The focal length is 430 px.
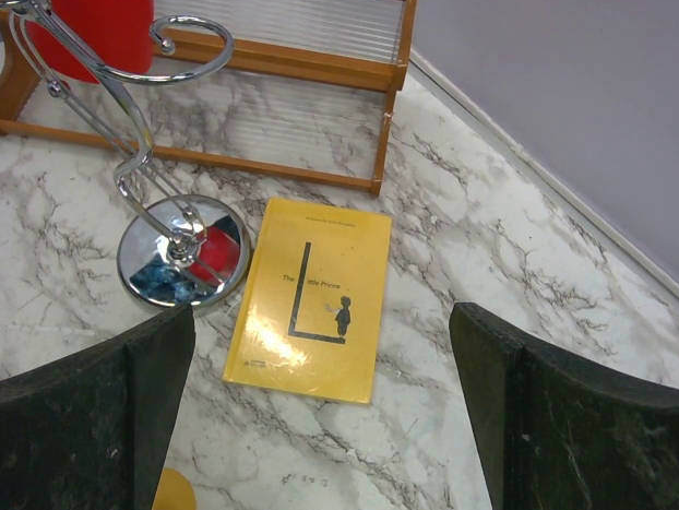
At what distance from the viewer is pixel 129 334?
0.369 feet

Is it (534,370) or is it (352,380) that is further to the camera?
(352,380)

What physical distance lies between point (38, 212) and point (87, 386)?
1.709 ft

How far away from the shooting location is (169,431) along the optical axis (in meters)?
0.126

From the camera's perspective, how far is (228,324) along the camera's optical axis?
460 millimetres

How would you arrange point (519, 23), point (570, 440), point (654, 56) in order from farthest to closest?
point (519, 23)
point (654, 56)
point (570, 440)

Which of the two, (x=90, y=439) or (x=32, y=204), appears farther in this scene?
(x=32, y=204)

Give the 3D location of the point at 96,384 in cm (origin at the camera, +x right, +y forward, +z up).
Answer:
(-5.0, 8.8, -2.7)

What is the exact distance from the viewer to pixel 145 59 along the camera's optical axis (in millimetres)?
349

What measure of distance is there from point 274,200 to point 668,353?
48.2cm

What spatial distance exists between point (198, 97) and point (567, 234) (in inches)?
20.34

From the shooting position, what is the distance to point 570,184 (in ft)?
1.848

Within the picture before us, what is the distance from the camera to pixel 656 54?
407 millimetres

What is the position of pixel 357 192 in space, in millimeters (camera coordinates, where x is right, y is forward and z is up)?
(22, 537, 77)

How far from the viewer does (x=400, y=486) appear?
40.4cm

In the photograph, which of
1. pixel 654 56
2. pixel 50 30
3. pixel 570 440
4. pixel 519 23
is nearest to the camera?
pixel 570 440

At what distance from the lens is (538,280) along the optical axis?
1.652 ft

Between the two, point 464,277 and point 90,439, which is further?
point 464,277

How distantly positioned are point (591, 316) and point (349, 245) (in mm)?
289

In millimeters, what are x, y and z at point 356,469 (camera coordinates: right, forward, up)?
(16, 409, -205)

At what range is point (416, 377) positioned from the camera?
44.8 centimetres

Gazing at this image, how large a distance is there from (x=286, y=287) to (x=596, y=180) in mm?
407

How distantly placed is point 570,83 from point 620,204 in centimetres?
16.2
